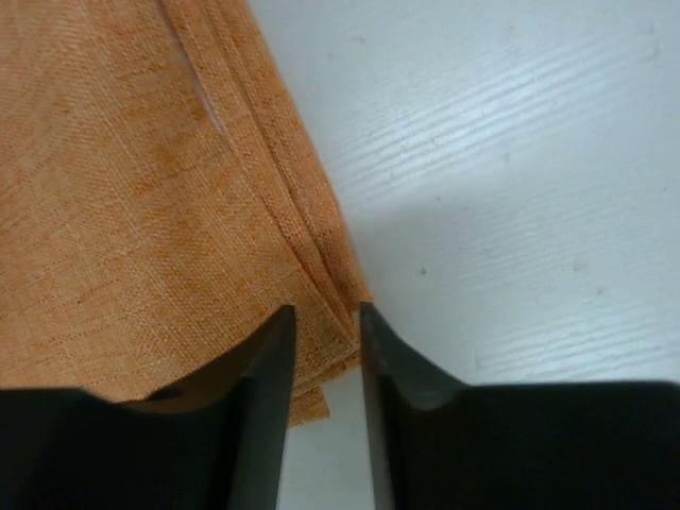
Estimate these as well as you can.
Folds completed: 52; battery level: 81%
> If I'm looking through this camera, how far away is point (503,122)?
approx. 16.2 cm
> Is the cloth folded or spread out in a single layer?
The cloth is folded, with several layered edges showing.
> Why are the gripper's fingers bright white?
The gripper's fingers aren't white; they are black or very dark.
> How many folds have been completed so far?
52 folds have been completed.
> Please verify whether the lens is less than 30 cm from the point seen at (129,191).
yes
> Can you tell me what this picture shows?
A dark two-fingered gripper is positioned at the corner of an orange cloth lying on a pale, scuffed surface.
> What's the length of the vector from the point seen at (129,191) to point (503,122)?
approx. 14.9 cm
